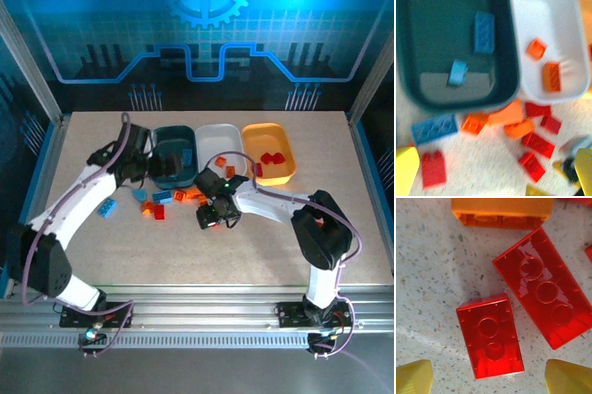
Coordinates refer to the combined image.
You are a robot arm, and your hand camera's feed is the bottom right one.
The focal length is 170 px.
Any idea how wide the longer red brick at (546, 287) is?
Around 1.2 inches.
Give me the longest visible dimension of the longer red brick at (546, 287).
Around 2.5 inches.
what depth is the small red lego at (490, 336) at
Around 4.1 inches.
